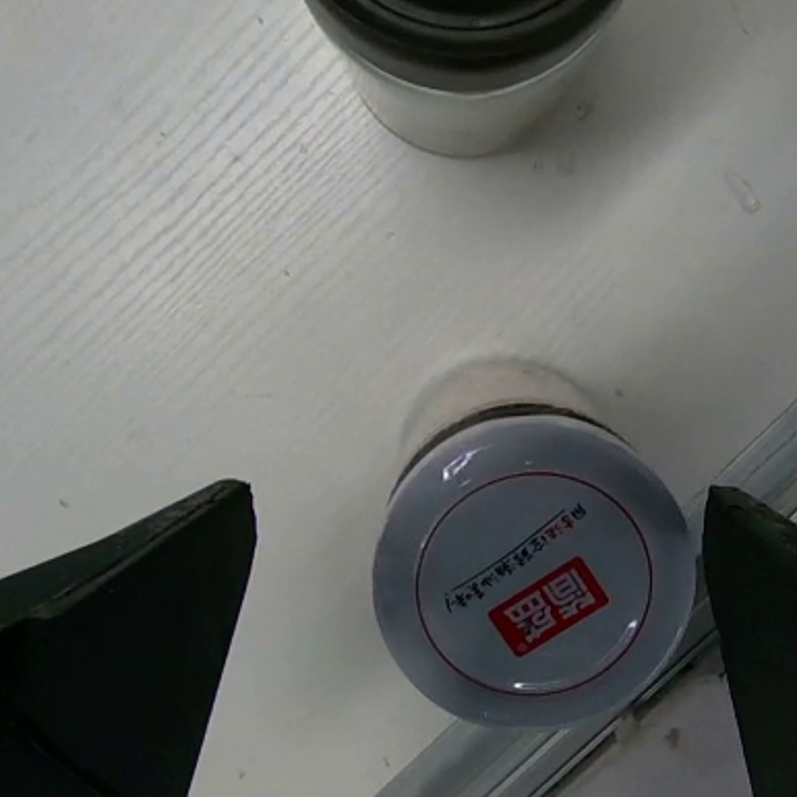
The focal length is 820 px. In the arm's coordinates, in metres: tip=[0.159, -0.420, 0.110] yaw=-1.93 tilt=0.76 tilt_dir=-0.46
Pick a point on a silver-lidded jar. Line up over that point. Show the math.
Silver-lidded jar: pixel (535, 555)
Going straight down, the gripper lands at: (474, 500)
Error right in the image ≈ 0.011 m
Error up in the image ≈ -0.010 m
Image right, in the arm's axes = (cos(yaw), sin(yaw)) = (cos(-1.93), sin(-1.93)) = (-0.352, -0.936)
Image up, in the arm's axes = (-sin(yaw), cos(yaw)) = (0.936, -0.352)
Move = error right × image right + error up × image up = 0.011 × (-0.352, -0.936) + (-0.010) × (0.936, -0.352) = (-0.013, -0.007) m
Target = tip + move = (0.159, -0.420) + (-0.013, -0.007) = (0.146, -0.427) m
Length of the move = √((-0.013)² + (-0.007)²) = 0.015 m
Lined up before the move (within 0.02 m)? 0.015 < 0.02, so yes
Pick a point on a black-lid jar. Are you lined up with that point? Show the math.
Black-lid jar: pixel (466, 13)
Going straight down, the gripper lands at: (474, 500)
Error right in the image ≈ -0.002 m
Error up in the image ≈ 0.078 m
Image right, in the arm's axes = (cos(yaw), sin(yaw)) = (cos(-1.93), sin(-1.93)) = (-0.352, -0.936)
Image up, in the arm's axes = (-sin(yaw), cos(yaw)) = (0.936, -0.352)
Move = error right × image right + error up × image up = -0.002 × (-0.352, -0.936) + 0.078 × (0.936, -0.352) = (0.074, -0.026) m
Target = tip + move = (0.159, -0.420) + (0.074, -0.026) = (0.233, -0.446) m
Length of the move = √(0.074² + (-0.026)²) = 0.078 m
Lined up (within 0.02 m)? 0.078 ≥ 0.02, so no
